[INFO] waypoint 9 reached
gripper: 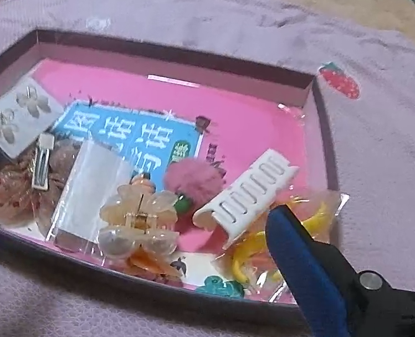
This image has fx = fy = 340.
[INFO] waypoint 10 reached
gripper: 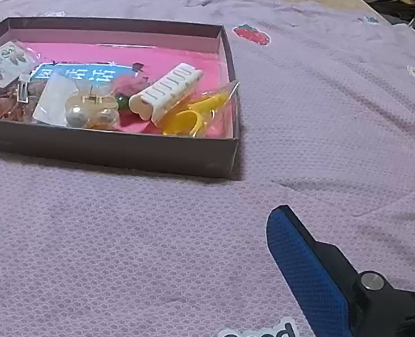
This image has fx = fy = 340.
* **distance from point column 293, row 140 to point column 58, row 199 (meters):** 0.21
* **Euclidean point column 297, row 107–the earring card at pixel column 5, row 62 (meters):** 0.30
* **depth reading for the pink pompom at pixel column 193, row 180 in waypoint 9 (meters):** 0.21
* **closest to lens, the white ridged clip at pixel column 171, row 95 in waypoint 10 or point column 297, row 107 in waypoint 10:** white ridged clip at pixel column 171, row 95 in waypoint 10
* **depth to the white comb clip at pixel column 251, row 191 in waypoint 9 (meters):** 0.20
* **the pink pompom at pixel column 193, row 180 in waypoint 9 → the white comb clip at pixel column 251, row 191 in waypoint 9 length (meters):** 0.04
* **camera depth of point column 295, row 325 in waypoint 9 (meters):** 0.18
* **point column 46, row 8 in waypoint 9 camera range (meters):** 0.40
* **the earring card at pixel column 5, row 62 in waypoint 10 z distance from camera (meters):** 0.28
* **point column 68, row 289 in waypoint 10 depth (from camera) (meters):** 0.18
